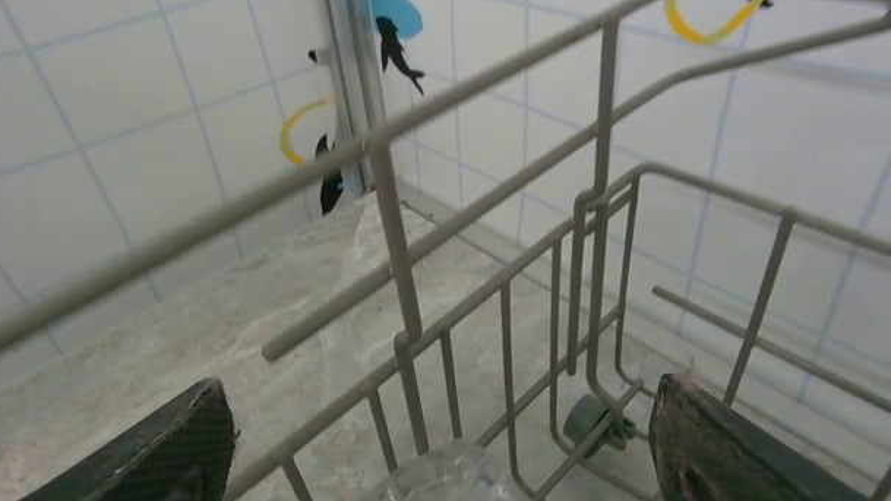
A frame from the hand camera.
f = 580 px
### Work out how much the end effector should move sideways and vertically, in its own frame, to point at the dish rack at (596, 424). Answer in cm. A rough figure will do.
right by 8 and down by 16

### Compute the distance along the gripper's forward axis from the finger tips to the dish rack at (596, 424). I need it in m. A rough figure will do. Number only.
0.14

